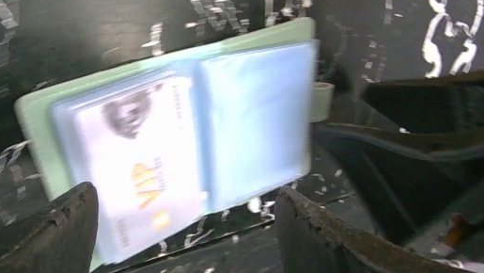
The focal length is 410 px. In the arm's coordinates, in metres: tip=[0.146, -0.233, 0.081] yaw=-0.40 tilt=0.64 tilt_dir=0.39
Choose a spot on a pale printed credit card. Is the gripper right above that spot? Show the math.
Pale printed credit card: pixel (135, 128)
Where the gripper would land: (134, 137)
Gap right in the image ≈ 0.001 m
Gap up in the image ≈ 0.004 m
Image right, in the arm's axes = (cos(yaw), sin(yaw)) = (cos(-0.40), sin(-0.40)) = (0.921, -0.389)
Image up, in the arm's axes = (-sin(yaw), cos(yaw)) = (0.389, 0.921)
Move = gap right × image right + gap up × image up = 0.001 × (0.921, -0.389) + 0.004 × (0.389, 0.921) = (0.002, 0.003) m
Target = tip + move = (0.146, -0.233) + (0.002, 0.003) = (0.148, -0.230) m
Length of the move = √(0.002² + 0.003²) = 0.004 m
Lined up (within 0.02 m)? 0.004 < 0.02, so yes
